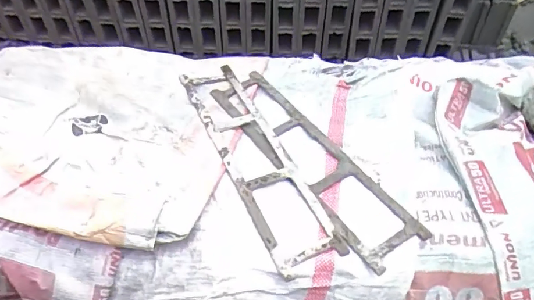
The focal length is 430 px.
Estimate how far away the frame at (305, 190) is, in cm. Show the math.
Endpoints: (180, 77), (385, 269)
Real size ≈ 39.0 cm
Apparent size = sqrt((385 - 180)^2 + (269 - 77)^2) = 281 px
Depth = focal length * real size / apparent size = 430 * 39.0 / 281 = 59.7 cm
